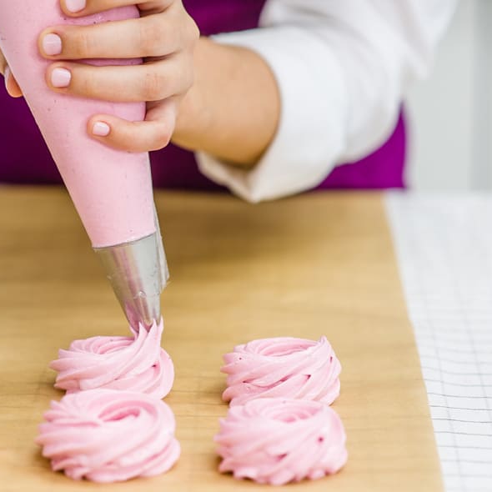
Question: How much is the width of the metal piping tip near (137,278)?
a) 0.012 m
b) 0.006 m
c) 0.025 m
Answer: c)

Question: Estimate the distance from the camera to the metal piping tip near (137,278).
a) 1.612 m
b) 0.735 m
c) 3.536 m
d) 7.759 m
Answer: b)

